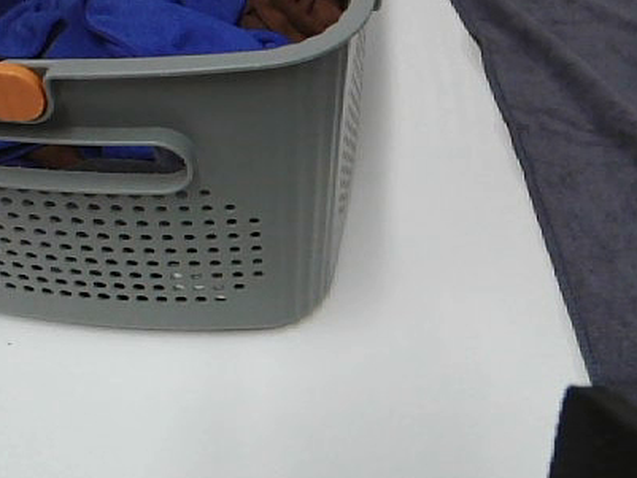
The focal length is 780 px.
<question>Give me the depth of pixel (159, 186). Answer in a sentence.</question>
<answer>The depth of pixel (159, 186) is 331 millimetres.</answer>
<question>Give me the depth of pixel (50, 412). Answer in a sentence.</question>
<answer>The depth of pixel (50, 412) is 401 millimetres.</answer>
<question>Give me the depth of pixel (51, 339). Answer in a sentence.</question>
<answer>The depth of pixel (51, 339) is 430 millimetres.</answer>
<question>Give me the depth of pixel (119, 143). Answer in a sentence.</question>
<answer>The depth of pixel (119, 143) is 307 millimetres.</answer>
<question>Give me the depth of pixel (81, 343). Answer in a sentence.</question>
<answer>The depth of pixel (81, 343) is 428 millimetres.</answer>
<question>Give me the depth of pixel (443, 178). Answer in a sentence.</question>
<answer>The depth of pixel (443, 178) is 516 millimetres.</answer>
